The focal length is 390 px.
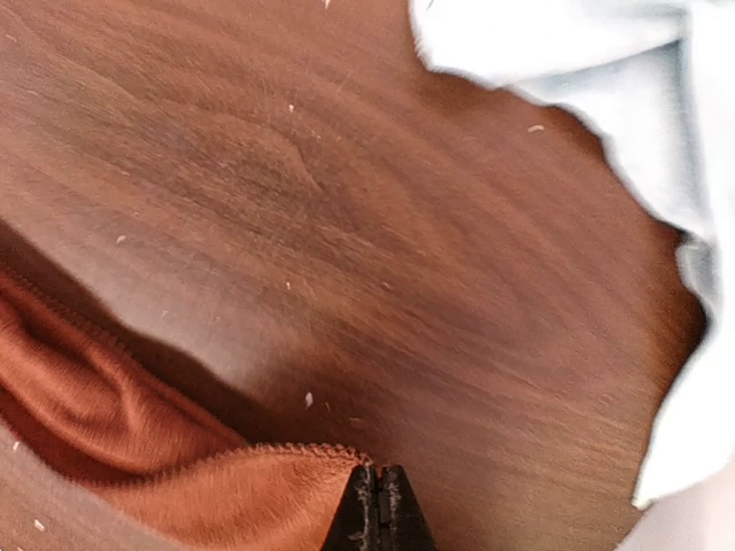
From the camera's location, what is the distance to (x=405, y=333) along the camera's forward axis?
0.519ft

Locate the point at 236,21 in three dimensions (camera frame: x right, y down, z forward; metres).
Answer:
(-0.059, -0.108, 0.136)

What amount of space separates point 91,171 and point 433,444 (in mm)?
200

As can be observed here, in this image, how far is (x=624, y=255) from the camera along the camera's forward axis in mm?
162

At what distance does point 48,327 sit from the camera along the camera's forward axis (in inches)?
5.13

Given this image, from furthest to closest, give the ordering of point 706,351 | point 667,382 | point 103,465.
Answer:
point 667,382
point 706,351
point 103,465

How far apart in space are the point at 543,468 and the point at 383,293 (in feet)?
0.423

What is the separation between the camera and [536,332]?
163 millimetres

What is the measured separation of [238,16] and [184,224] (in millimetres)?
93

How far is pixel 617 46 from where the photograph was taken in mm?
132

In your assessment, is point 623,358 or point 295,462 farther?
point 623,358

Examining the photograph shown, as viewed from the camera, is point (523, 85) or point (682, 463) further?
point (682, 463)

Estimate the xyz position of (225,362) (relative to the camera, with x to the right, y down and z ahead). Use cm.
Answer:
(-6.2, 3.8, 15.4)

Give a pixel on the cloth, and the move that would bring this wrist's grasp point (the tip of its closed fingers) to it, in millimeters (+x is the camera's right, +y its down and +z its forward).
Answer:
(230, 499), offset (-59, 37, 39)

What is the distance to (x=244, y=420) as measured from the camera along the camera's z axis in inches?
6.21

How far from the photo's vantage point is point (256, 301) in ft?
0.498

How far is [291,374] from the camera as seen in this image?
0.514ft

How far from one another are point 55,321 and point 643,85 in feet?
0.975
